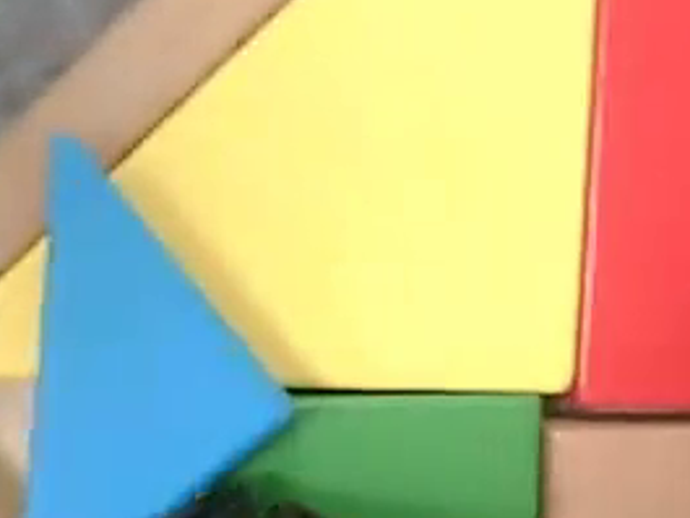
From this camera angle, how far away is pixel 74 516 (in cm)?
12.0

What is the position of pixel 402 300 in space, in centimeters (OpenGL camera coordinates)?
(0.6, -0.4, -12.4)

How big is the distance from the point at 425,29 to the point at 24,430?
0.061m

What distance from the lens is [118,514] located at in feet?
0.392

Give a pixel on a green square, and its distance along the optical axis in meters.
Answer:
(412, 493), 0.127 meters

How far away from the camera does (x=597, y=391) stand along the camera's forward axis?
0.415ft

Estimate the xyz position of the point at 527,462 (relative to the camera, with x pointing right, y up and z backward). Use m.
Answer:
(0.020, -0.022, -0.127)

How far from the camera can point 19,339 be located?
12.1cm

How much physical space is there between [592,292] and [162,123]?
0.048 m

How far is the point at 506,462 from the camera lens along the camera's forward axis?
0.127 meters

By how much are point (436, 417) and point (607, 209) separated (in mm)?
29

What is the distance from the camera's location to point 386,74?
0.123 m

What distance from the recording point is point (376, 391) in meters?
0.128

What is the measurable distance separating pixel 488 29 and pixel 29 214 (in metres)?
0.051

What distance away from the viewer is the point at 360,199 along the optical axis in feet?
0.405

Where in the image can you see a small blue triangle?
[128,402]

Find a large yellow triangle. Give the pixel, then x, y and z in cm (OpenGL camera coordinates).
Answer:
(376, 162), at (0.3, 1.0, -12.3)
